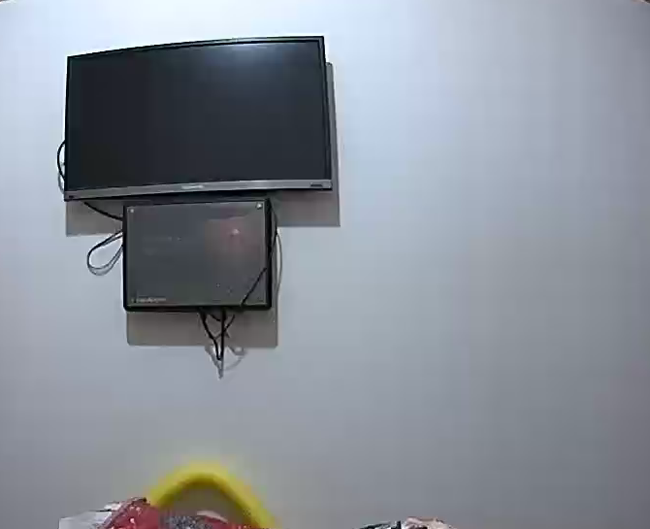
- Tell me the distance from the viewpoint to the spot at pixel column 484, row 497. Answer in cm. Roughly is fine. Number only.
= 159
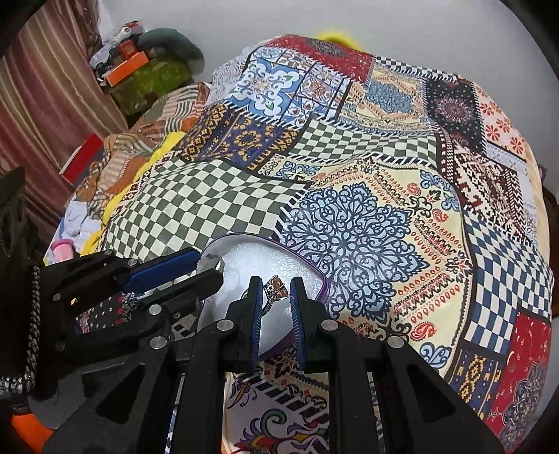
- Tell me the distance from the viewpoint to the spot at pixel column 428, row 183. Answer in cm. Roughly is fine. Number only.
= 17
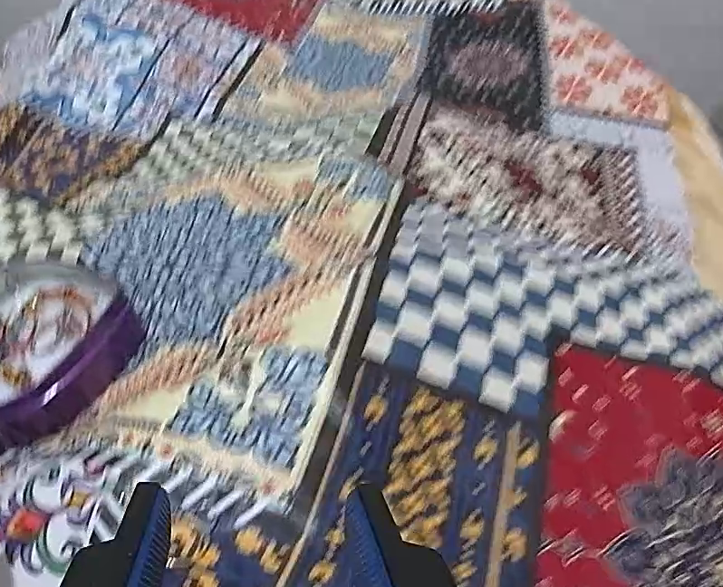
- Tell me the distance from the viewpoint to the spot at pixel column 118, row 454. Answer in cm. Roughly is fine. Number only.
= 19
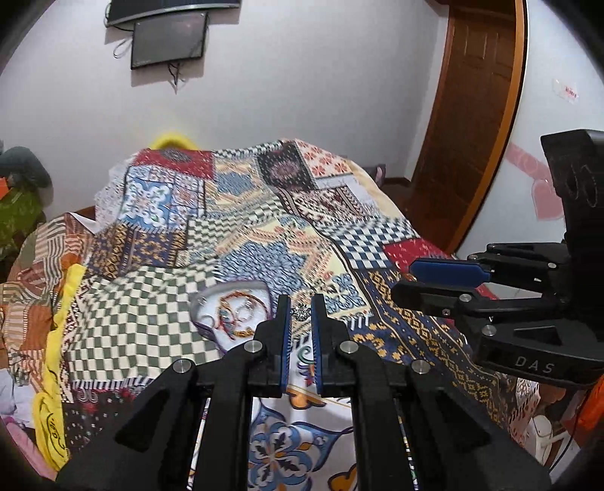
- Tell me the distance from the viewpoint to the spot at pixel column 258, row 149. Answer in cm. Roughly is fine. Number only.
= 73
